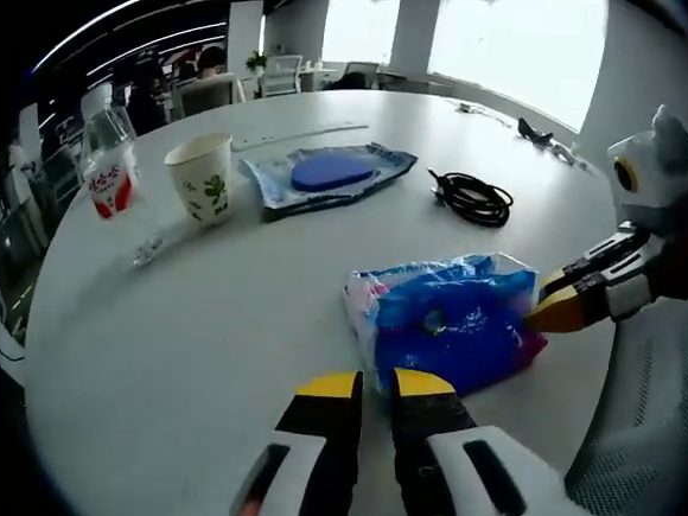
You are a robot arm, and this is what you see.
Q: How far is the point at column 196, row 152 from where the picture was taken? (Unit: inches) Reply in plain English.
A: The point at column 196, row 152 has a depth from the camera of 8.3 inches.
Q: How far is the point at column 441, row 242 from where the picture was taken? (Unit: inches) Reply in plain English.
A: The point at column 441, row 242 has a depth from the camera of 9.1 inches.
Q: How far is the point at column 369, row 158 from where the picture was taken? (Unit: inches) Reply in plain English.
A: The point at column 369, row 158 has a depth from the camera of 13.3 inches.
